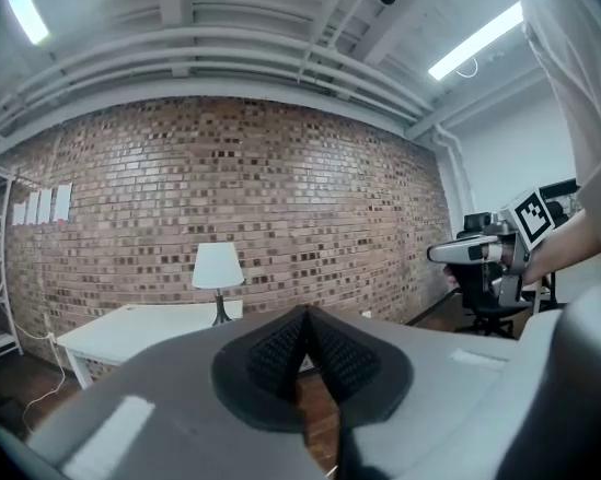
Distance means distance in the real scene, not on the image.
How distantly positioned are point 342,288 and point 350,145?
133.6 cm

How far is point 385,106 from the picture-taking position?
4.562ft

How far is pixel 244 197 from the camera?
42.29 inches

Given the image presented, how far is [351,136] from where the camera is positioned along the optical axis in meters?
1.46

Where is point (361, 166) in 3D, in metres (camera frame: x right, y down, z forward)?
(0.603, -0.713, 1.461)

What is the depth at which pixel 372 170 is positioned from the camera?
1.51m

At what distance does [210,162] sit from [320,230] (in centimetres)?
94.5

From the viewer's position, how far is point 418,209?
5.711 ft

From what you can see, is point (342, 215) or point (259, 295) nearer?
point (259, 295)

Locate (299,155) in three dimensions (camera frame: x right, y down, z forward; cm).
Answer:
(-1.1, -68.5, 123.7)

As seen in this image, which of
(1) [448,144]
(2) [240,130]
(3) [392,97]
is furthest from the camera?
(1) [448,144]

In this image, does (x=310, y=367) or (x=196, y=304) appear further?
(x=310, y=367)

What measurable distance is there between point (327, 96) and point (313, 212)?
1.37 meters

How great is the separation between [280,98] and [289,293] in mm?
1686

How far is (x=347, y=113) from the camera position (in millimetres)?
1472

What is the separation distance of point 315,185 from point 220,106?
1.04 meters

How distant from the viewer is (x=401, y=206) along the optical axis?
5.318 ft

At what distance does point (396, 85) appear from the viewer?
3.642ft

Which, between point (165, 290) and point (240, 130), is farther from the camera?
point (240, 130)

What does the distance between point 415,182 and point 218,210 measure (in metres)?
2.22

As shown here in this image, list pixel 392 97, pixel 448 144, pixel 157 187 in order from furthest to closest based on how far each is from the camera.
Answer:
pixel 448 144, pixel 392 97, pixel 157 187

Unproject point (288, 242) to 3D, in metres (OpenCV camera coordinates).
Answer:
(-0.085, 0.016, 1.165)

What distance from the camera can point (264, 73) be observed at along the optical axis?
1.18m
